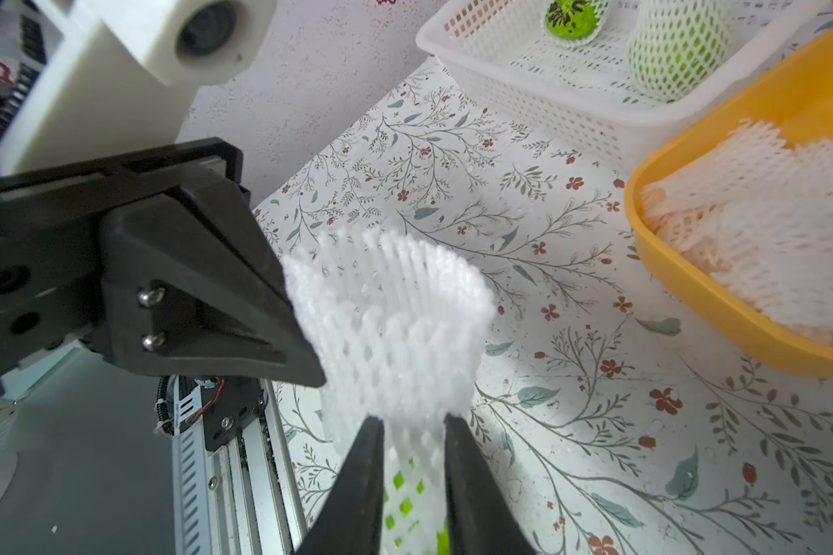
- Where is the yellow tray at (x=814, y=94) left-right relative to the gripper fingers, and how far? Reply in plain English.
- Just about 0.321m to the right.
- how far in front of the tool tip is the yellow tray, along the approach
Reply in plain English.
- 0.235m or so.
